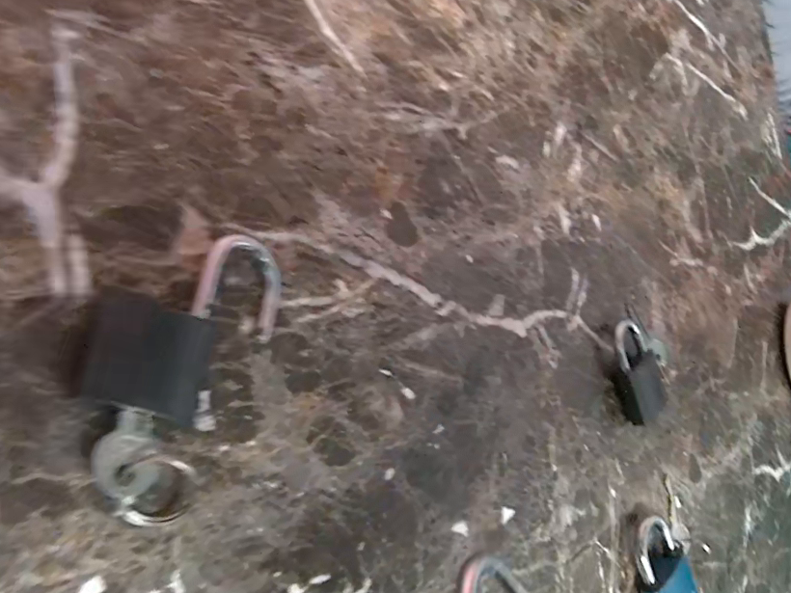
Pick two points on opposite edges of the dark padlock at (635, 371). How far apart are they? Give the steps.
Actual size ≈ 5.5 cm
Edge pixels: (628, 318), (644, 425)
Apparent size = √((644 − 628)² + (425 − 318)²) = 108 px
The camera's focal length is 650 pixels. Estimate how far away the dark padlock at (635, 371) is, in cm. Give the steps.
Depth = focal length × actual size / apparent size = 650 × 5.5 / 108 = 33.1 cm
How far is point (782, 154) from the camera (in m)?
0.600
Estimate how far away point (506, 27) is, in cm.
32.3
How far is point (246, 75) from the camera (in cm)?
21.6
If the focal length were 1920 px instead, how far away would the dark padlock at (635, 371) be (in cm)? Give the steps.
Depth = focal length × actual size / apparent size = 1920 × 5.5 / 108 = 97.8 cm
